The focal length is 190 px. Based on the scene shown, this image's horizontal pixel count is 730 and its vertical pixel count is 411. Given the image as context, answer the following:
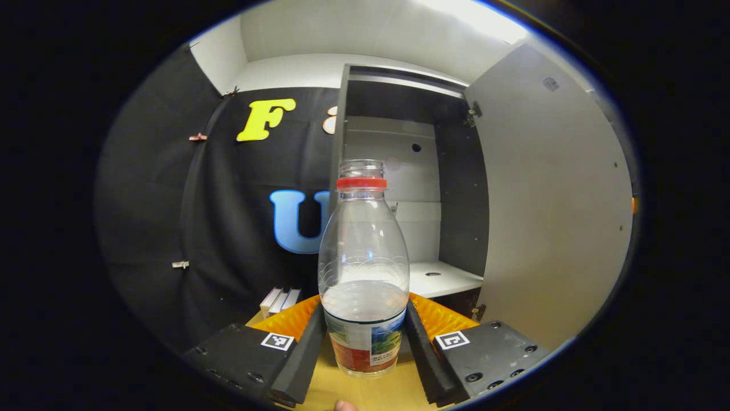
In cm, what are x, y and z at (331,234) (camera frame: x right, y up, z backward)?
(-1.9, -1.8, -10.6)

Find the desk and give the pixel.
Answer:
(365, 390)

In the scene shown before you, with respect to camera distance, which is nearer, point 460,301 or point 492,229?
point 492,229

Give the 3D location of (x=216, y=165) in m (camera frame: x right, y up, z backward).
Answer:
(-0.728, 0.236, -0.657)

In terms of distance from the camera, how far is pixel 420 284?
15.25 inches

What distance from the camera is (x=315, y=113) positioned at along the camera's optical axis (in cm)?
80.8

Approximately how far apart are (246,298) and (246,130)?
950mm

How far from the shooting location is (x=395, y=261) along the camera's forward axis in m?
0.099

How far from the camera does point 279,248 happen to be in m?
0.699

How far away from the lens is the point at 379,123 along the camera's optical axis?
0.636m

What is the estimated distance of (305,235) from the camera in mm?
724

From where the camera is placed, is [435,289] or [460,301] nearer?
[435,289]

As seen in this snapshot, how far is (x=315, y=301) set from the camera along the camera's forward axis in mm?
126

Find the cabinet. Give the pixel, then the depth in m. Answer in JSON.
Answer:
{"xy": [400, 171], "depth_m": 0.623}

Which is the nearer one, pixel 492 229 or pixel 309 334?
pixel 309 334

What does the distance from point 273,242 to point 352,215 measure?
2.376 ft

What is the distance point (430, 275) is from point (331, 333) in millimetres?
420

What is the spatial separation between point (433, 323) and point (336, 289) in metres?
0.067

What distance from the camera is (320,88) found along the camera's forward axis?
0.843 metres

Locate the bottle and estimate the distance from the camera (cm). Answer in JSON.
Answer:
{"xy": [364, 274], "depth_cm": 9.4}
